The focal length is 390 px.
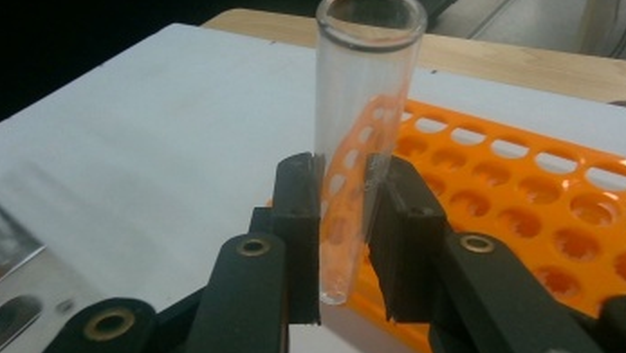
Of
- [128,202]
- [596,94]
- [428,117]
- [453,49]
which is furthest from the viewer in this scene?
[453,49]

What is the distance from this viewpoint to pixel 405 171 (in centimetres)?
9.4

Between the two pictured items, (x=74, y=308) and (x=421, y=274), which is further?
(x=74, y=308)

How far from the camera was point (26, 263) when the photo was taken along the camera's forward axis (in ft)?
0.58

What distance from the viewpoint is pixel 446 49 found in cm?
42.1

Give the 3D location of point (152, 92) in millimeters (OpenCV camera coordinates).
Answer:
(-174, -91, 428)

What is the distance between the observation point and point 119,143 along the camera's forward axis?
1.209 feet

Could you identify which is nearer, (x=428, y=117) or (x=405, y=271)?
(x=405, y=271)

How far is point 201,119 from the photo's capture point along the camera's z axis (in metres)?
0.37

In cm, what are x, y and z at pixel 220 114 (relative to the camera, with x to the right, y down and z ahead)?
(-8.7, -5.9, 37.3)

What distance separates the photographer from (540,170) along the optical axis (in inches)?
7.42

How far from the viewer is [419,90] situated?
13.39 inches

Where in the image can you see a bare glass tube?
[363, 110]

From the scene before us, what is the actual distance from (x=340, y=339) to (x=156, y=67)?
0.40 meters

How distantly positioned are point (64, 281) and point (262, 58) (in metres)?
0.32

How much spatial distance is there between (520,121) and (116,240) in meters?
0.31

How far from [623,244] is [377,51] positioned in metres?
0.15

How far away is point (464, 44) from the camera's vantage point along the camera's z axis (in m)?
0.42
